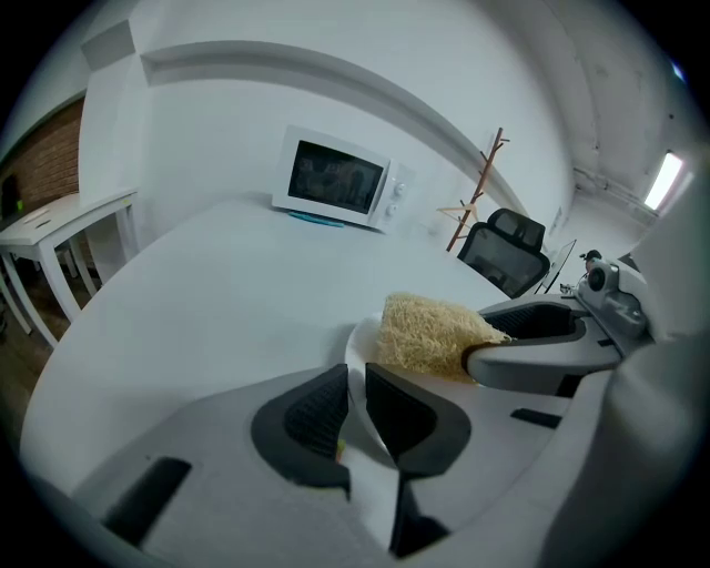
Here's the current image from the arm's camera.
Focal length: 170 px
Let me know the depth of pixel x=254, y=202. Give it in cm.
50.1 centimeters
Where along the depth axis is the scrubber at x=428, y=333, counting from the camera, in cm?
10.2 centimeters
At what distance from the camera does pixel x=427, y=335 appear, in cm?
10.2 centimeters
how far is the scrubber at x=428, y=333 from pixel x=394, y=181 in real life
Give it in cm.
54.4 centimeters
